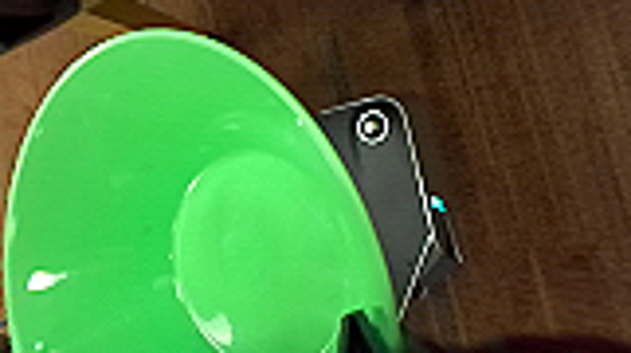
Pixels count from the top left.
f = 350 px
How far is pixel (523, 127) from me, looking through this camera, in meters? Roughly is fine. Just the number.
0.74
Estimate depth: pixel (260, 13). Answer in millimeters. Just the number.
1001
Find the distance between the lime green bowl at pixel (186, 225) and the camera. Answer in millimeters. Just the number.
186
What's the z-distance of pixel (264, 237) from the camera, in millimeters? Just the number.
167
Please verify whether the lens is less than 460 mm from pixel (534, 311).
no
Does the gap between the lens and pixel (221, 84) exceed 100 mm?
yes
